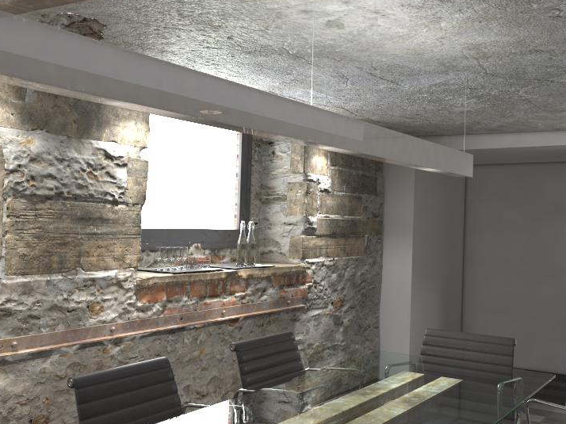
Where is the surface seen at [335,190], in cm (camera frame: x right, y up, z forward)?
(41, 17, 547)

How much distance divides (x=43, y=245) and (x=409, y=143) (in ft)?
5.51

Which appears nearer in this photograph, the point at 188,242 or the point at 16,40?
the point at 16,40

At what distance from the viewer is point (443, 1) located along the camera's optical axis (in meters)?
2.40

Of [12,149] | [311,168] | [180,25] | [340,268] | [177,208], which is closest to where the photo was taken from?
[180,25]

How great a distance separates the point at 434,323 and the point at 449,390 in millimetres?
3766

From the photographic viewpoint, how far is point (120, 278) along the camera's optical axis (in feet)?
11.7

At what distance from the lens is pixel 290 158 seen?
513 cm

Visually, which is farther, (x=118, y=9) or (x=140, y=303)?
(x=140, y=303)

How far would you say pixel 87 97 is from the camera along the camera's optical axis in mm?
1460

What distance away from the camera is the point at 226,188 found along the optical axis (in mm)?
4938

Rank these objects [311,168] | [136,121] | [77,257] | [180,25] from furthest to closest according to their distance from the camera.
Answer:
[311,168], [136,121], [77,257], [180,25]

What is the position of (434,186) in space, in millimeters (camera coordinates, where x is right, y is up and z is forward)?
(1403, 234, 6475)

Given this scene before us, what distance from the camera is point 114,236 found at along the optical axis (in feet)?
11.6

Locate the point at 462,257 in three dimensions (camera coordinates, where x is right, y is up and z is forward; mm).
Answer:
(1841, -464, 7175)

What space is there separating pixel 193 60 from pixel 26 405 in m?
1.77

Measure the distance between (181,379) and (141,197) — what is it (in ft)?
3.54

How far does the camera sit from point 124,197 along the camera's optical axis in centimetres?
358

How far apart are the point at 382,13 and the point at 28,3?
4.00ft

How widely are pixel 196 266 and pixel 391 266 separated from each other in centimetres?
244

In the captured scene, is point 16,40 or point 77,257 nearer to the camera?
point 16,40

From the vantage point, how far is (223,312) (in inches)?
166

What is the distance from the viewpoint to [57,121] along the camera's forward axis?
3.23m
